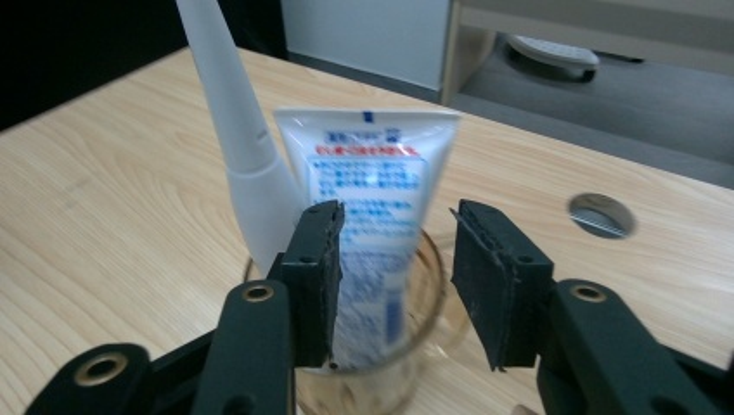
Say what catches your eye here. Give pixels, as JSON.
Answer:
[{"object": "tube", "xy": [373, 185]}, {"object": "cup", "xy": [369, 384]}, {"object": "handle", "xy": [232, 111]}]

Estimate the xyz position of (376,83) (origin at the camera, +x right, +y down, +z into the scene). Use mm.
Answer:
(41, -493, 1504)

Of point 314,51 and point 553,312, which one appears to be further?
point 314,51

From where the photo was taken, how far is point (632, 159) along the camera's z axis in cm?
118.0

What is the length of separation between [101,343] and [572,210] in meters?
0.348

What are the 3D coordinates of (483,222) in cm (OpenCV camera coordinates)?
(2.8, 0.4, 8.8)

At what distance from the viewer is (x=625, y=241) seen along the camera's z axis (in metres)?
0.276

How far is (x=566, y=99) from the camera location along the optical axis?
4.685 ft

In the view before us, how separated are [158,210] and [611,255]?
35.2cm

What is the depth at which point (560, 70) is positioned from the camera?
1578 millimetres

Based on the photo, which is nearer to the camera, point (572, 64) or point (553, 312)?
point (553, 312)

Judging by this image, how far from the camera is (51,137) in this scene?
1.269ft

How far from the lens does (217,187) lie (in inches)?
12.88

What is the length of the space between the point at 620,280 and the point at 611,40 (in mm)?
1070

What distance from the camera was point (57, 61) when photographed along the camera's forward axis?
35.57 inches

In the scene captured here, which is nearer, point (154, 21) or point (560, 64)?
point (154, 21)

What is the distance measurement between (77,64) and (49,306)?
3.149 feet

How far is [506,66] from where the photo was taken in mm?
1620
